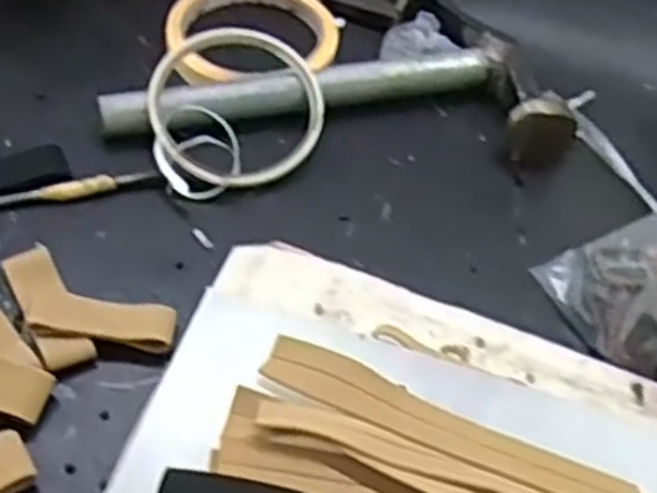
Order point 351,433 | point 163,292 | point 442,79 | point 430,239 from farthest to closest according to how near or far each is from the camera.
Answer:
point 442,79 > point 430,239 > point 163,292 > point 351,433

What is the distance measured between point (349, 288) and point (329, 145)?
0.115 m

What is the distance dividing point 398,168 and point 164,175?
0.390 ft

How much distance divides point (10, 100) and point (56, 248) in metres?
0.108

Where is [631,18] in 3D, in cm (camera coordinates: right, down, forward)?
(17.2, -13.0, 55.1)

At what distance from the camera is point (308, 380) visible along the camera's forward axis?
0.330m

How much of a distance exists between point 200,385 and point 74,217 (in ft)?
0.472

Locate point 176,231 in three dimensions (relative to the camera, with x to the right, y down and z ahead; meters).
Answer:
(-0.070, -0.007, 0.432)

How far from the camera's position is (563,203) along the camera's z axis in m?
0.475

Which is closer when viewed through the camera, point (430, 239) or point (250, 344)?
point (250, 344)

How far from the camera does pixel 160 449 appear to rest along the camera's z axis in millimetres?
306

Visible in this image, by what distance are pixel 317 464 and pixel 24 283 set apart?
0.163 meters

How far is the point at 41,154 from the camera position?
1.471 feet

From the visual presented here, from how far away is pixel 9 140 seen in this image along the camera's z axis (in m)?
0.455

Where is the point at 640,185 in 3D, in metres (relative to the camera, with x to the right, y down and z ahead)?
(0.154, -0.030, 0.481)

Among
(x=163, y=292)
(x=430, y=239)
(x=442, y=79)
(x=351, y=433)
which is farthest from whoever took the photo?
(x=442, y=79)

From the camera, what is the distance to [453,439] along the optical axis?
0.322 meters

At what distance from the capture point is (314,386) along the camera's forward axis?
0.329 meters

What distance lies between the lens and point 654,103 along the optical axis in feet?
1.741

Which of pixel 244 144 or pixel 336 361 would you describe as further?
pixel 244 144

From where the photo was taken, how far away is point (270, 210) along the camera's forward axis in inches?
17.55

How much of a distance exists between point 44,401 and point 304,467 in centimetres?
11.7

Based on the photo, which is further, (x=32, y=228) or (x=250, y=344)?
(x=32, y=228)
